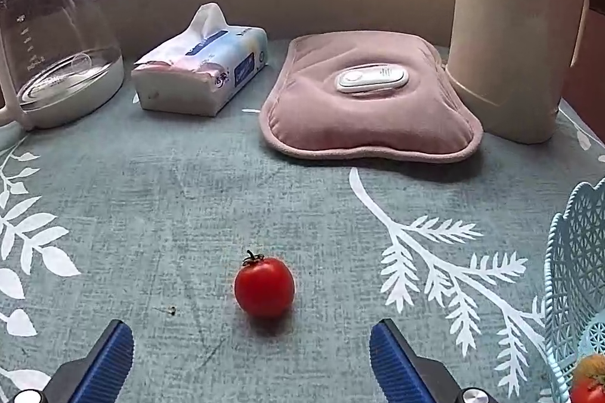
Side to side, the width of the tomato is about 2.9 cm.
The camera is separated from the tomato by 16.7 cm.
